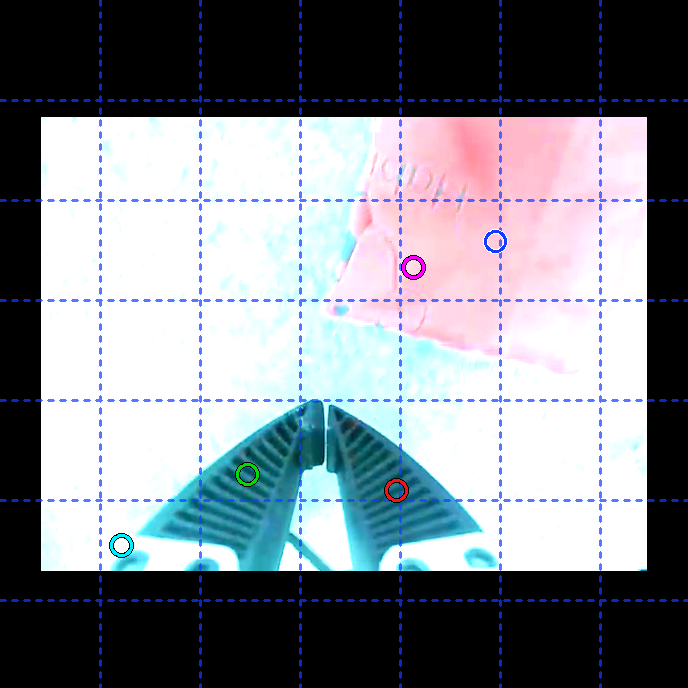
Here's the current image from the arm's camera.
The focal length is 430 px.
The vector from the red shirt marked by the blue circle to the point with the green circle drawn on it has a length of 7.1 inches.
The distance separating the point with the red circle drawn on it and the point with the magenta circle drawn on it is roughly 6.1 inches.
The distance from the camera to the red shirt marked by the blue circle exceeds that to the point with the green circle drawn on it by 4.9 inches.
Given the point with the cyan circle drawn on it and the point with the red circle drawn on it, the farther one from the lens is the point with the red circle drawn on it.
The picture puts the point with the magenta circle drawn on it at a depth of 9.0 inches.
